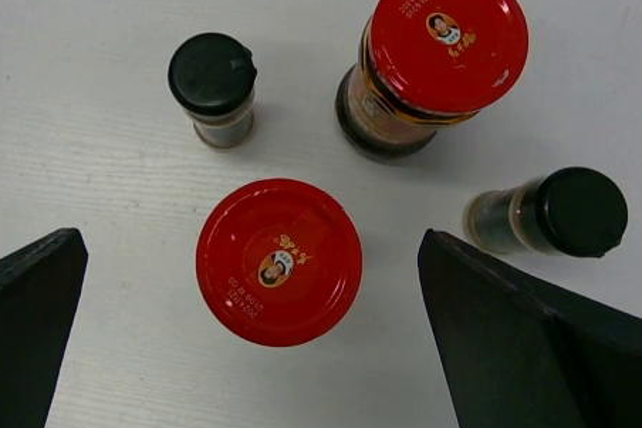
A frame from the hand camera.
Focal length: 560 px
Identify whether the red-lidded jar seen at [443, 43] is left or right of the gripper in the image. Pretty sure it's right.
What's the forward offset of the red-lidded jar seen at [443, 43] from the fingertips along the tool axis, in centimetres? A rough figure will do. Looks like 11 centimetres.
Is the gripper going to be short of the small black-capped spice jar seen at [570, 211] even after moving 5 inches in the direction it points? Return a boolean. False
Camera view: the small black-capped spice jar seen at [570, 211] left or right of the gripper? I'd say right.
